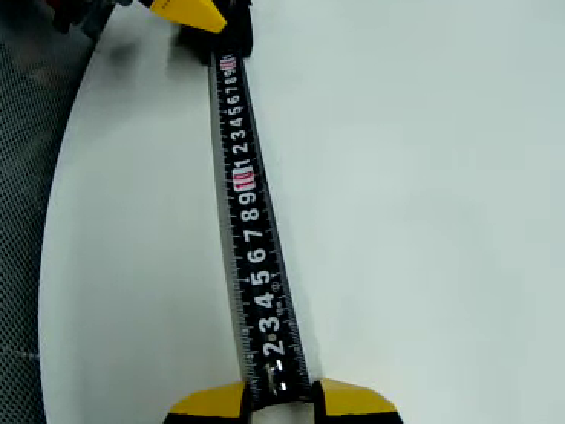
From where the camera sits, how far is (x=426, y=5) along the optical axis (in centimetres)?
26.0

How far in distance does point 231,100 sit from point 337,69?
80 millimetres

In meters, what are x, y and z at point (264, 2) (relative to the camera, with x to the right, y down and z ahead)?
(-0.018, -0.206, 0.269)

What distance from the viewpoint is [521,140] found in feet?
0.57

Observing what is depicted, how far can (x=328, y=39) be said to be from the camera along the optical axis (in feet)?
0.75

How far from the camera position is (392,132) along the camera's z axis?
0.590 ft

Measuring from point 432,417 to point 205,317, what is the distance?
11.3 cm

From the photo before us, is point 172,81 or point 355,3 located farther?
point 355,3

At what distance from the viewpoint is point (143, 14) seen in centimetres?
29.0

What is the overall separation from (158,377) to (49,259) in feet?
0.34

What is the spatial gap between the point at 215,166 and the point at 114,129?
0.300ft

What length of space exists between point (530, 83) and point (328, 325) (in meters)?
0.26

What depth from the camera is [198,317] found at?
0.456 feet

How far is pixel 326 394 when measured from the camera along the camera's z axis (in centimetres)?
9.2

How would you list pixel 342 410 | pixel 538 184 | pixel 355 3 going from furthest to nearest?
pixel 355 3, pixel 538 184, pixel 342 410

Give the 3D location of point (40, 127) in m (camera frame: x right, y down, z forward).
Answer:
(-0.201, -0.074, 0.208)

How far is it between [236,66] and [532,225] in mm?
209

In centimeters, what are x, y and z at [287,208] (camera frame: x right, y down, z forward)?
(0.2, -0.2, 16.1)

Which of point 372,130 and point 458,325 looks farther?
point 372,130

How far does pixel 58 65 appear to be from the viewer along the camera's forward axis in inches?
9.25

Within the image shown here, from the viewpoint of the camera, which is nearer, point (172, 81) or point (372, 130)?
point (372, 130)

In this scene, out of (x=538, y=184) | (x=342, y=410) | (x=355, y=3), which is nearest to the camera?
(x=342, y=410)

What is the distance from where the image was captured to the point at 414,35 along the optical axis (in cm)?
23.0
